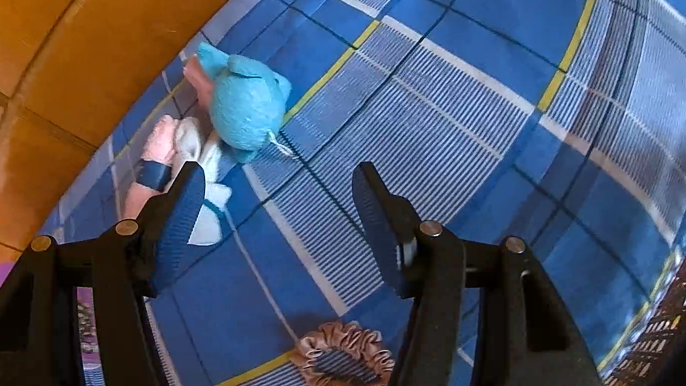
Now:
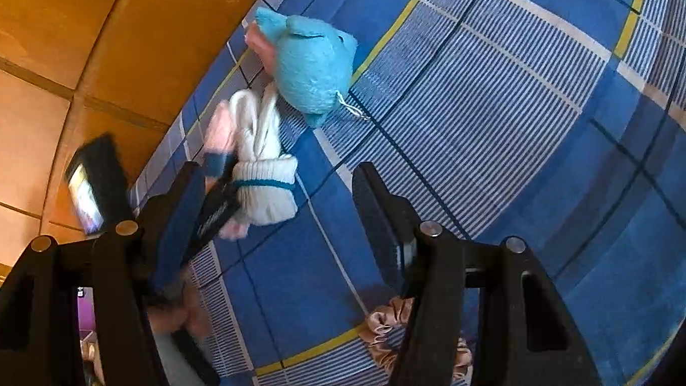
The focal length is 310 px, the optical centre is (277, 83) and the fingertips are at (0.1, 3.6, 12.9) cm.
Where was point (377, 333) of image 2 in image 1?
[309, 357]
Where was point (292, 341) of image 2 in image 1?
[222, 366]
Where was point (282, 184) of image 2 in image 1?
[216, 209]
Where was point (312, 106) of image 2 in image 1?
[244, 142]
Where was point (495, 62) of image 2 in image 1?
[421, 113]
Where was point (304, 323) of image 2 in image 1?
[233, 348]
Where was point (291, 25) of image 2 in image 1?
[232, 64]
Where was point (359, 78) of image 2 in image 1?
[290, 119]
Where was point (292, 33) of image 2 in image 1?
[232, 71]
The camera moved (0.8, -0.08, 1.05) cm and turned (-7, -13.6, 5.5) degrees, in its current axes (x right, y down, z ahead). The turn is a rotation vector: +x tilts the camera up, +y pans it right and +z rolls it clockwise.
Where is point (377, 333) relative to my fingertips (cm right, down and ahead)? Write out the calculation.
Same point in image 1: (309, 357)
Lens distortion: too large to triangulate
Estimated depth ≈ 12.4 cm
Right of the camera ≈ 5.6 cm
Down from the camera ≈ 13.9 cm
From the fingertips = (right, down, depth) − fingertips = (5.6, 13.9, 12.4) − (0.1, 3.6, 12.9) = (5.5, 10.3, -0.5) cm
Between the fingers? no
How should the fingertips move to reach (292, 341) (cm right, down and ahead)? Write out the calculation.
Same point in image 1: (222, 366)
Lens distortion: too large to triangulate
Estimated depth ≈ 17.3 cm
Right of the camera ≈ 1.1 cm
Down from the camera ≈ 19.4 cm
From the fingertips = (right, down, depth) − fingertips = (1.1, 19.4, 17.3) − (0.1, 3.6, 12.9) = (1.0, 15.8, 4.4) cm
Between the fingers? no
